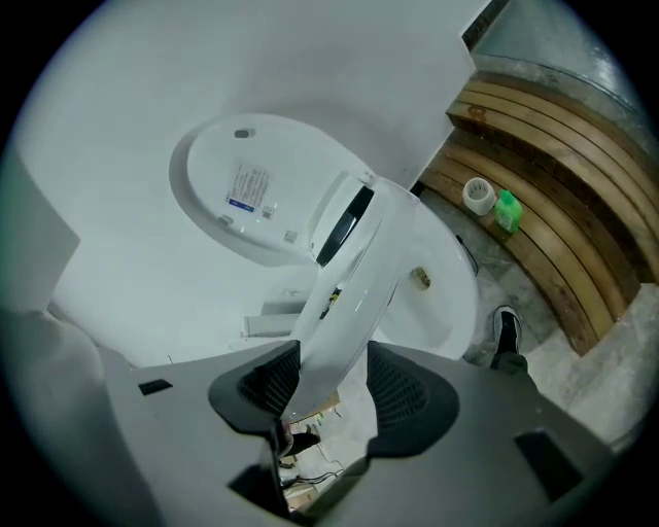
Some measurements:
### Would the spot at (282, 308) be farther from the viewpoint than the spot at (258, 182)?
Yes.

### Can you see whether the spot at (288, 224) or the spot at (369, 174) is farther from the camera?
The spot at (288, 224).

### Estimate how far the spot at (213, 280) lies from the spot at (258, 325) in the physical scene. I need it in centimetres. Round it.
42 cm.

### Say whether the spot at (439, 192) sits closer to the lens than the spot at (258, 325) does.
Yes.

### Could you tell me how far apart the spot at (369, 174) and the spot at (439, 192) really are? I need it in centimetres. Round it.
46 cm.

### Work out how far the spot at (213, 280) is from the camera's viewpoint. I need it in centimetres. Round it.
72 cm.

